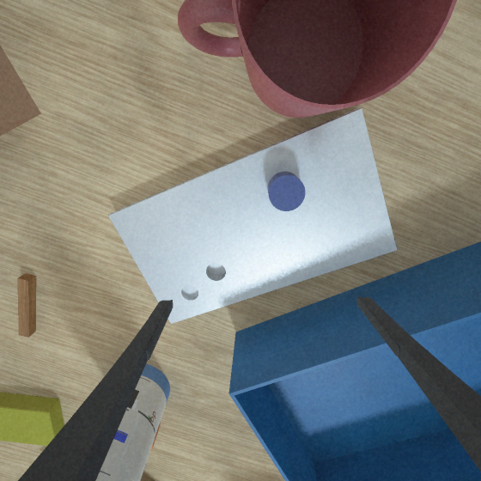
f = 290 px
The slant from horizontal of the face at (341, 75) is 0 deg.
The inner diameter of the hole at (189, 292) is 1.5 centimeters.
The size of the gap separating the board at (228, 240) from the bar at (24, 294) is 10.2 centimeters.
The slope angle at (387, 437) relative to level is 0 deg.
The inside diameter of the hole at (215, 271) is 1.7 centimeters.
